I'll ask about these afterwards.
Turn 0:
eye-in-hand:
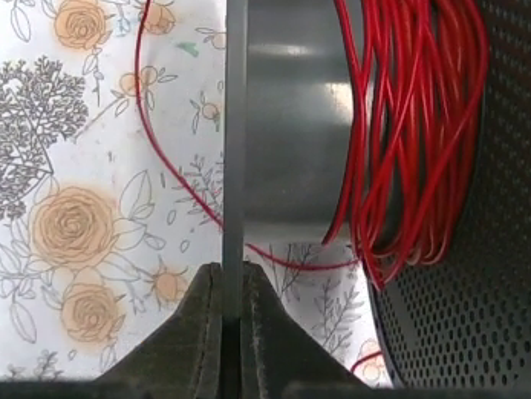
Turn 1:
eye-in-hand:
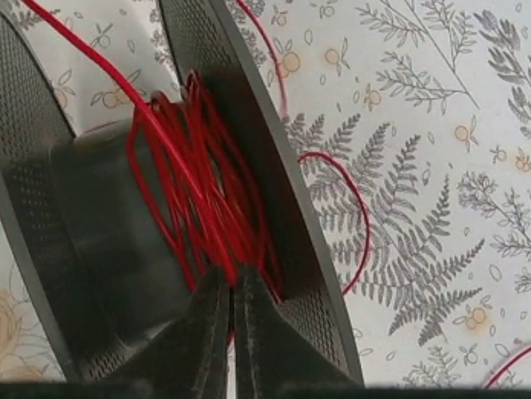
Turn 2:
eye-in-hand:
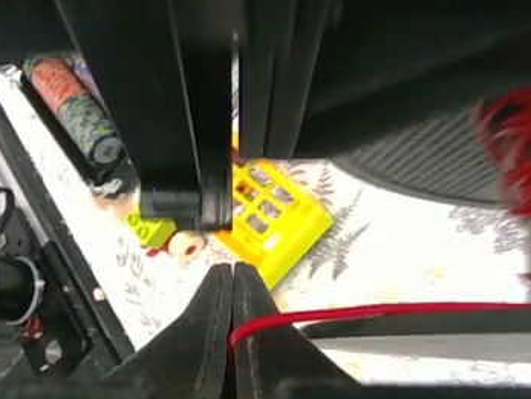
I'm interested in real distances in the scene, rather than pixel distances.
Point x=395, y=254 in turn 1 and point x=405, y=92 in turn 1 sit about 9 cm from each other.
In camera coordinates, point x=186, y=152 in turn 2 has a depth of 9 cm.
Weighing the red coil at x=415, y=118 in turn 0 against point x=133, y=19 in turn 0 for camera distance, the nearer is the red coil at x=415, y=118 in turn 0.
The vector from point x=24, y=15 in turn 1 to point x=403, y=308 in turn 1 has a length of 27 cm.
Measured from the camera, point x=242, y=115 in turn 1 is 17 cm away.
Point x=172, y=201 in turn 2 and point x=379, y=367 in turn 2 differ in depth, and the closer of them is point x=172, y=201 in turn 2.
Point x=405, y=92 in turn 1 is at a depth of 35 cm.
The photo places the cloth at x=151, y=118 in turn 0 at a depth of 30 cm.
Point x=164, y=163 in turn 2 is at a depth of 9 cm.
